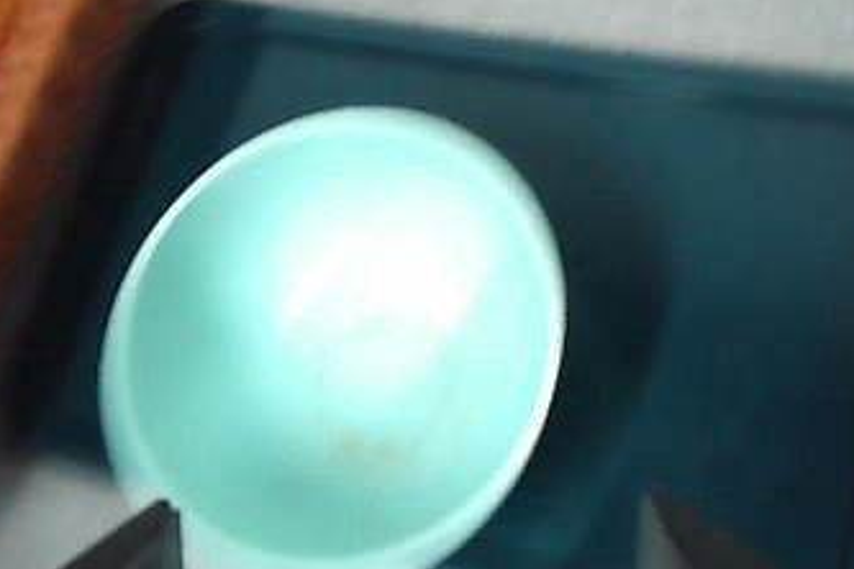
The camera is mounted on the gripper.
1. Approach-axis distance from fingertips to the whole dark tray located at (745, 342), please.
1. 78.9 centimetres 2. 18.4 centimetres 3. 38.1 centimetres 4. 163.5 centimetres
2
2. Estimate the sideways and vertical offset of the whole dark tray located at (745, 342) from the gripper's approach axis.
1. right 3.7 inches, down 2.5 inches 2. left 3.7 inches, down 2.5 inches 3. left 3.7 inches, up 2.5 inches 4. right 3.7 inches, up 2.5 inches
1
